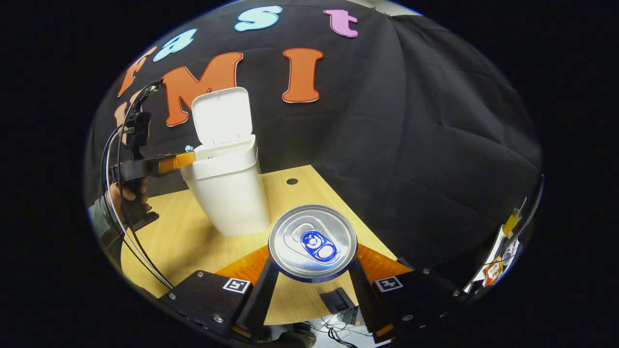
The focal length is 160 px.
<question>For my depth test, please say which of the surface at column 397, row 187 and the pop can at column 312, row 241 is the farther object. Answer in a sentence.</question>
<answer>Between the surface at column 397, row 187 and the pop can at column 312, row 241, the greater distance from the camera belongs to the surface at column 397, row 187.</answer>
